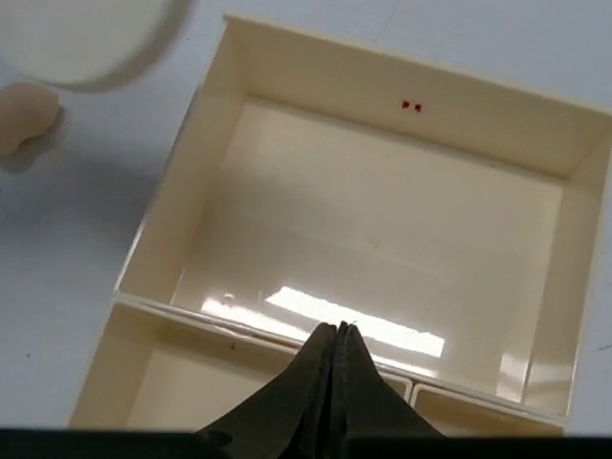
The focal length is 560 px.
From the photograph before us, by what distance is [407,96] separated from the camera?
13.04 inches

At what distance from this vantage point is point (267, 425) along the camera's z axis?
0.08 m

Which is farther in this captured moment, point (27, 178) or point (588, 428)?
point (27, 178)

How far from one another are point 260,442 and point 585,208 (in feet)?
0.92

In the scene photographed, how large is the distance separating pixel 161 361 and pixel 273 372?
0.214ft

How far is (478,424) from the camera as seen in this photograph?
0.29m

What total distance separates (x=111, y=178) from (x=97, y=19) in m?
0.20

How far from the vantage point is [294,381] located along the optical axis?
0.10m

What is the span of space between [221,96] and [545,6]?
0.798 ft

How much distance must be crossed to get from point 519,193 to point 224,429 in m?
0.31

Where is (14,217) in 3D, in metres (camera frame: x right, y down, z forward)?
(-0.182, -0.007, 0.370)

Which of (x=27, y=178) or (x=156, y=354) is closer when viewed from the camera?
(x=156, y=354)

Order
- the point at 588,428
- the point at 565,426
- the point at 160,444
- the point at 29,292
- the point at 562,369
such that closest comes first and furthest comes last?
the point at 160,444, the point at 565,426, the point at 562,369, the point at 588,428, the point at 29,292

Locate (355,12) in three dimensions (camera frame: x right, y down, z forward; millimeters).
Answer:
(36, -153, 405)

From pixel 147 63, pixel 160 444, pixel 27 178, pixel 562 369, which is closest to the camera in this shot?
pixel 160 444

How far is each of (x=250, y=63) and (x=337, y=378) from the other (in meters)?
0.28

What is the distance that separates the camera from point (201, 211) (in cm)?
35.6

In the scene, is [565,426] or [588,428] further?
[588,428]

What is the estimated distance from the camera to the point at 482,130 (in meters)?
0.34

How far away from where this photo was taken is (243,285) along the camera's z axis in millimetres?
342

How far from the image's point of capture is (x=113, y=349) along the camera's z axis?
28.1cm

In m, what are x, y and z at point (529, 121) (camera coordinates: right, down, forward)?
(0.128, -0.062, 0.313)

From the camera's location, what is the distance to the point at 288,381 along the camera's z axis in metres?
0.10
